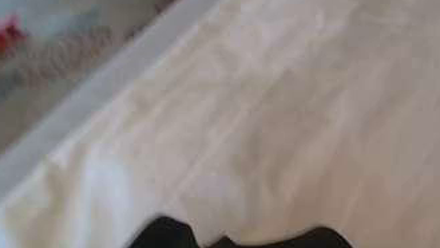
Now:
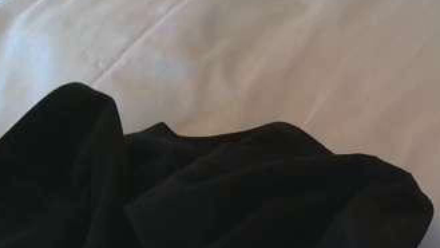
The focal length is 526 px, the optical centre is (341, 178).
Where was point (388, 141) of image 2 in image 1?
[409, 236]
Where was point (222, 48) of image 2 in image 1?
[266, 165]
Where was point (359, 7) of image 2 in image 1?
[375, 118]
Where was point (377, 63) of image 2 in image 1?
[395, 168]
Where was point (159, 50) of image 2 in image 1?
[215, 171]
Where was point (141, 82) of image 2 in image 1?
[203, 200]
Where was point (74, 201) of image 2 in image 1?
out of view
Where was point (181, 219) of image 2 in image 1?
out of view
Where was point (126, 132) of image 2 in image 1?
out of view
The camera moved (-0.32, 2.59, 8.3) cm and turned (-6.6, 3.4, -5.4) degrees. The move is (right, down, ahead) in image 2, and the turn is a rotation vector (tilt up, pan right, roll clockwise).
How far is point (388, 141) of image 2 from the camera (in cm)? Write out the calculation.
Same point in image 1: (409, 236)
Lens distortion: small
Without the rotation = (409, 236) rotated by (6.6, -3.4, 5.4) degrees = (374, 180)
Parallax in y = 180 - 141 = 39 px
Pixels from centre = 180 - 178 = 2 px
Depth = (focal length × move down - pixels from centre × move ahead) / parallax = (526 × 2.59 - 2 × 8.3) / 39 = (1362.34 - 16.6) / 39 = 1345.74 / 39 = 34.5 cm
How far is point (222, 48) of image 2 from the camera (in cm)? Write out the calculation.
Same point in image 1: (266, 165)
Lens distortion: small
Without the rotation = (266, 165) rotated by (6.6, -3.4, 5.4) degrees = (237, 95)
Parallax in y = 95 - 48 = 47 px
Pixels from centre = 95 - 178 = -83 px
Depth = (focal length × move down - pixels from centre × move ahead) / parallax = (526 × 2.59 - (-83) × 8.3) / 47 = (1362.34 - (-688.9)) / 47 = 2051.24 / 47 = 43.6 cm
